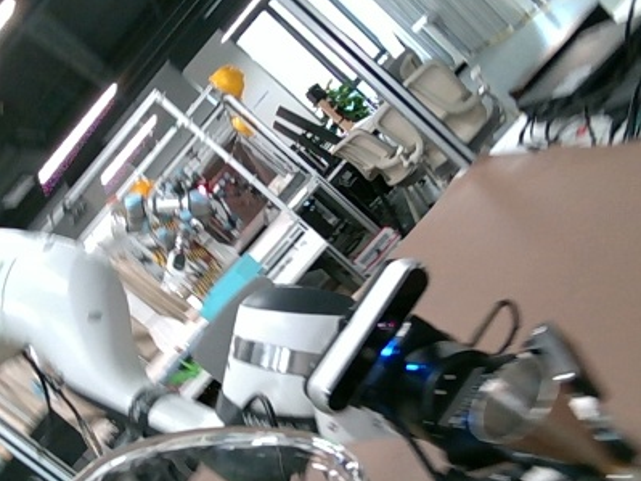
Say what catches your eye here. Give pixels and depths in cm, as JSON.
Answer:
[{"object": "jigger", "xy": [510, 396], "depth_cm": 32.7}]

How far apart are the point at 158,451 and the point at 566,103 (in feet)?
3.604

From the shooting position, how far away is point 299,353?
0.411 metres

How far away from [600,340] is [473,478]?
27.7cm

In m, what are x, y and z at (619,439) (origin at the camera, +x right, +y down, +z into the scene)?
(0.168, 0.113, 0.350)

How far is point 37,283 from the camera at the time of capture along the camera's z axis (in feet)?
1.842

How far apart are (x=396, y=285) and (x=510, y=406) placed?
9.1cm

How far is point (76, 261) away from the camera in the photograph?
0.574 meters

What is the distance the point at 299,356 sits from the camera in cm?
41.1

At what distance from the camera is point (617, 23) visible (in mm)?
1132

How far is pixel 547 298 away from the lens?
0.731 meters

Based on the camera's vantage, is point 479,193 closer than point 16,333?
No

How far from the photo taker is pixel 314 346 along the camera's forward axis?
40.7 centimetres

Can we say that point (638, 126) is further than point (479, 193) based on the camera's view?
No

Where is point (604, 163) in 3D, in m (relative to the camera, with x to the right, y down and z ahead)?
(0.385, -0.103, 0.876)

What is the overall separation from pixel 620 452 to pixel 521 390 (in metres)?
0.077

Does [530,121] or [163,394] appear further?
[530,121]

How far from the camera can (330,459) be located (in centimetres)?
13.5
